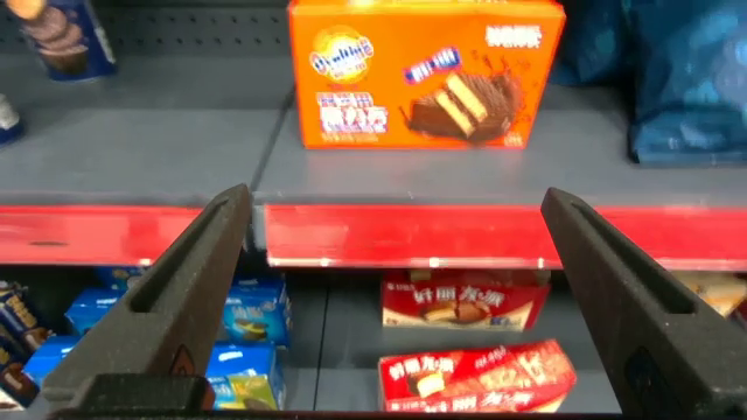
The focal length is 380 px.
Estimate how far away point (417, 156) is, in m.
0.284
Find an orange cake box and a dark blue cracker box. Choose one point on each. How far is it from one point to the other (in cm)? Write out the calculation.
Orange cake box: at (421, 70), depth: about 25.4 cm
Dark blue cracker box: at (258, 305), depth: about 53.3 cm
Gap in the image plane: about 29.8 cm
Depth gap = 53.3 - 25.4 = 27.9 cm
Total distance = sqrt(gap in the image plane^2 + depth gap^2) = sqrt(29.8^2 + 27.9^2) = 40.8 cm
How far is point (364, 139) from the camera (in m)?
0.286
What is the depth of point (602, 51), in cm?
35.0
